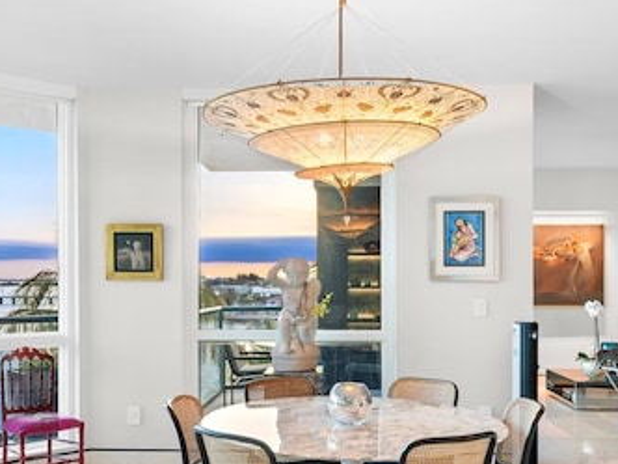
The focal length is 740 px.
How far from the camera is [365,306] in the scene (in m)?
5.30

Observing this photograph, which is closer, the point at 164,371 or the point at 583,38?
the point at 583,38

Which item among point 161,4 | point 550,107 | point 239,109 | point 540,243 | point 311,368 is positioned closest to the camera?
point 239,109

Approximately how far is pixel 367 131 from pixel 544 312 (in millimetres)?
6747

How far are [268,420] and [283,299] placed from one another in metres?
1.50

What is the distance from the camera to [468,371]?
5.06 meters

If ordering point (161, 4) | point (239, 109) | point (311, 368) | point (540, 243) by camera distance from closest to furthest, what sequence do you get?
point (239, 109)
point (161, 4)
point (311, 368)
point (540, 243)

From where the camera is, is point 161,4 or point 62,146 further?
point 62,146

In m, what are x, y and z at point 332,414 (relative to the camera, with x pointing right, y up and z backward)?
(0.10, -0.79, -3.19)

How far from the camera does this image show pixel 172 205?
17.3 ft

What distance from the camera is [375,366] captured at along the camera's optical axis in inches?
206

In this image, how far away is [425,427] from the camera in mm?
3031

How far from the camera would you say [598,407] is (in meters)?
7.35

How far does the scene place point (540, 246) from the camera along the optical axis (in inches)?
354

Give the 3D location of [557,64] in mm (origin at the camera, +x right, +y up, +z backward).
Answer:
(1529, 1026, -4578)

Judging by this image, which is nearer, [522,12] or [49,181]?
[522,12]

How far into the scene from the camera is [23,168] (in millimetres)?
5164

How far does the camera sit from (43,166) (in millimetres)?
5251

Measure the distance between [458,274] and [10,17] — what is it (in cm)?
314

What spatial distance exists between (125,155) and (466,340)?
2.70m

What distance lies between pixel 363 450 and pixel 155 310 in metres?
2.84

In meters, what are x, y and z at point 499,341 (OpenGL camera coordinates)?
(1.32, -0.76, -5.06)

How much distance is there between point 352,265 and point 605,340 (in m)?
4.94
